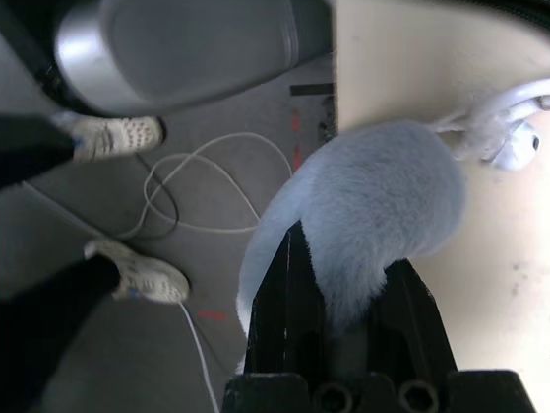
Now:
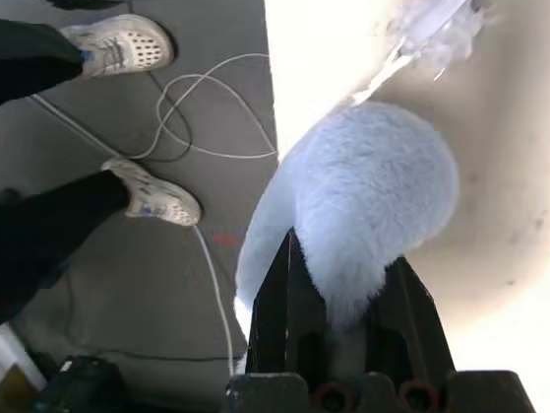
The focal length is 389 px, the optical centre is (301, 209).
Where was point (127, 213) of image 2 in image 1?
[114, 294]
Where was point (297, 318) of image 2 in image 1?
on the gripper
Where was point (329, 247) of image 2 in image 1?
moved
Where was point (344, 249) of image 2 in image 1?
moved
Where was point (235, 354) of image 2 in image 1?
out of view
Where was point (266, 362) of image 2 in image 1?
on the gripper
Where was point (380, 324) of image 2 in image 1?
on the gripper
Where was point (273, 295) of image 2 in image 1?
on the gripper
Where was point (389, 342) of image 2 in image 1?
on the gripper
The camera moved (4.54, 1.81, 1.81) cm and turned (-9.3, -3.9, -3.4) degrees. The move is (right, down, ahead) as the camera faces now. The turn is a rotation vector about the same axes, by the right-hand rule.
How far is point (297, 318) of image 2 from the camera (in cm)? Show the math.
Same point in image 1: it moves with the camera, so can't triangulate
Estimated depth ≈ 8.5 cm
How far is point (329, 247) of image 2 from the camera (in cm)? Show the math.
Same point in image 1: it moved, so can't triangulate
Estimated depth ≈ 9.7 cm
